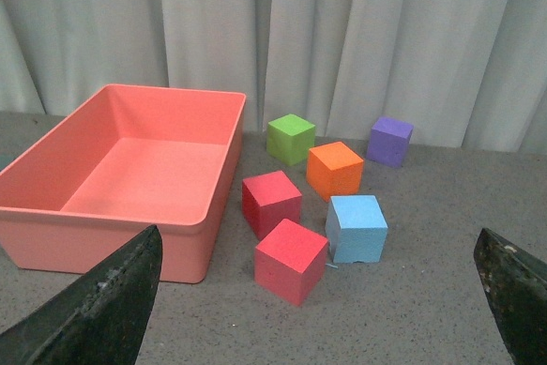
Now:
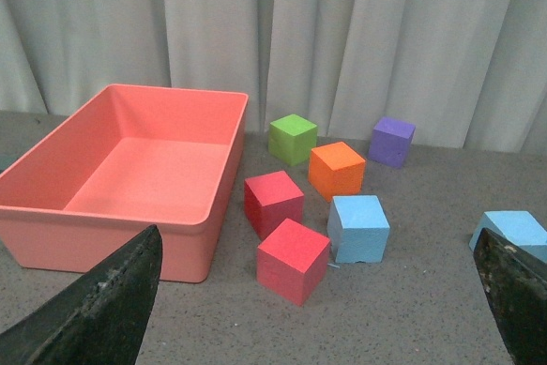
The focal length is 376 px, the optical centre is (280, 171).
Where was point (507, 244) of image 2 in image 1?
on the gripper
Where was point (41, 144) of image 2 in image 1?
[38, 144]
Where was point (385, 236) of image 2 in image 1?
[383, 236]
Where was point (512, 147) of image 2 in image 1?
[510, 147]
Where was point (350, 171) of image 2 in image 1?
[348, 171]
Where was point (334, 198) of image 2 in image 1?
[332, 198]
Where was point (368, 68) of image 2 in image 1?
[366, 67]
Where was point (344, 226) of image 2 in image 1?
[342, 226]
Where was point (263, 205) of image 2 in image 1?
[261, 205]
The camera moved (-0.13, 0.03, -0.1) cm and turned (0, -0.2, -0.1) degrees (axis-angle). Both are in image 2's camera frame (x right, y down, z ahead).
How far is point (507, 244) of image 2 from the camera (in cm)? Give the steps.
Match in image 1: it moves with the camera, so can't triangulate
Depth by eye: about 9.0 cm
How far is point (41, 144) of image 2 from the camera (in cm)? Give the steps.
Match in image 1: (38, 144)
Lens distortion: small
Corrected for the turn = (38, 144) rotated by (0, 0.2, 0.1) degrees = (40, 144)
Disparity in x = 40 - 41 = -1 px, too small to triangulate
Depth by eye: about 46.3 cm
